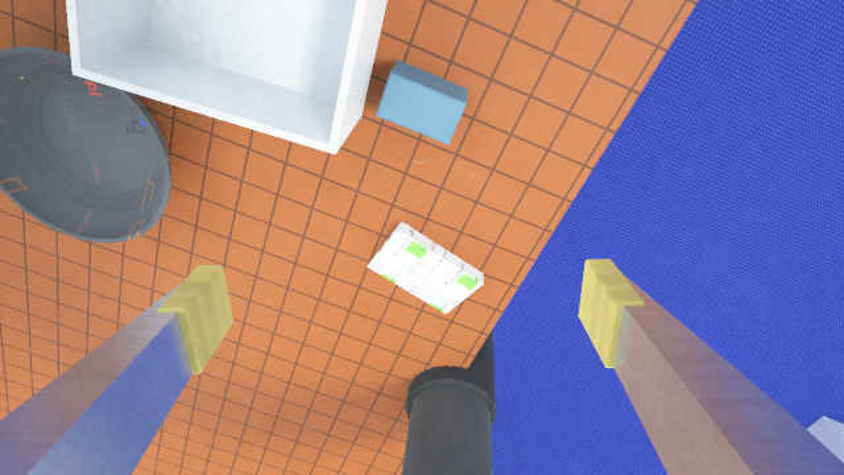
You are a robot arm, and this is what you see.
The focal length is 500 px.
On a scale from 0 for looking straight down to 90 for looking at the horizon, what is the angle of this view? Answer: Roughly 31 deg
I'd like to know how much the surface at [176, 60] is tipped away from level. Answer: Roughly 88 deg
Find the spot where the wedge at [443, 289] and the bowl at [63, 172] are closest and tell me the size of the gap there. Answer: Roughly 0.165 metres
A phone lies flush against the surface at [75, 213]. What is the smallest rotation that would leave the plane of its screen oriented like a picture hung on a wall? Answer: Roughly 35 deg
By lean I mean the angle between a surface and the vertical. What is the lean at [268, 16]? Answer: Roughly 90 deg
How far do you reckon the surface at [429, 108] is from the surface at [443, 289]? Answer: Roughly 0.172 metres
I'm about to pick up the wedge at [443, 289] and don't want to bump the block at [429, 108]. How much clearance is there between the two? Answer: Roughly 0.090 metres
